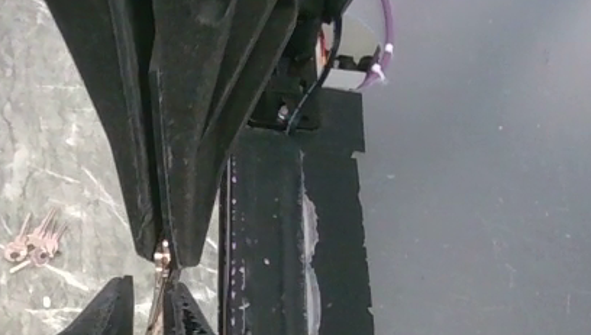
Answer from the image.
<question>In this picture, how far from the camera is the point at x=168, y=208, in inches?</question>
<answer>6.1 inches</answer>
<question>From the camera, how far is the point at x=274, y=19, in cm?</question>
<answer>17.4 centimetres</answer>
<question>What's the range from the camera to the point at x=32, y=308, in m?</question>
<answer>0.443 metres</answer>
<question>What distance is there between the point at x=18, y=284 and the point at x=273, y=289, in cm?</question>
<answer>20.2 centimetres</answer>
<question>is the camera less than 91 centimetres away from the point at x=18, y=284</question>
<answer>yes</answer>
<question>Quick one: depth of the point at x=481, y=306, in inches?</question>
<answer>21.8 inches</answer>
